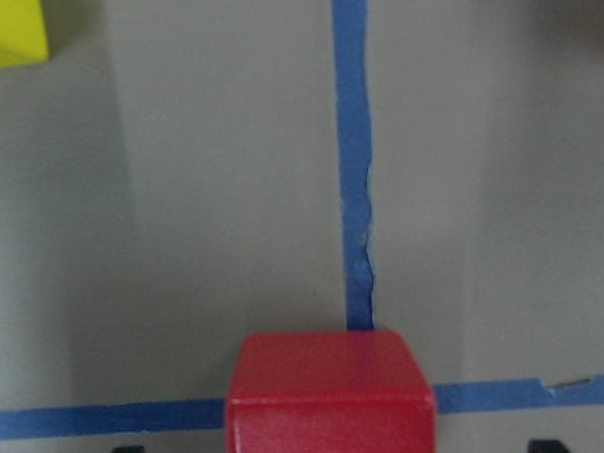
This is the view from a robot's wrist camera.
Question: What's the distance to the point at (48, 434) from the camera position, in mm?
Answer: It's roughly 194 millimeters from the lens.

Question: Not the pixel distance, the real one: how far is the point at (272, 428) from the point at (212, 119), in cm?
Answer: roughly 8.8 centimeters

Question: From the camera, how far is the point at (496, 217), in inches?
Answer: Looks like 7.4 inches.

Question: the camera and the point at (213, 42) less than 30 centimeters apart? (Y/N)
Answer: Y

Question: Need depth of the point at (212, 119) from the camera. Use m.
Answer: Maybe 0.181 meters.

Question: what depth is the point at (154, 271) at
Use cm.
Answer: Somewhere near 18.7 centimeters.

